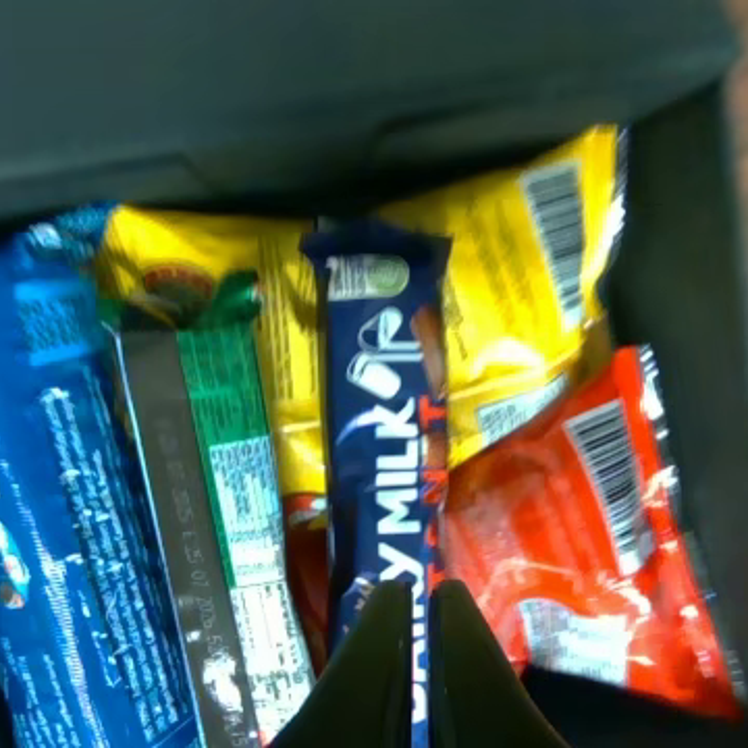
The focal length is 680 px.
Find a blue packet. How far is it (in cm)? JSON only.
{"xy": [377, 260], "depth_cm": 15.8}
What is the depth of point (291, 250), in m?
0.17
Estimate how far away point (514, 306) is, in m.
0.18
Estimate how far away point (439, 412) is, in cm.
16.2
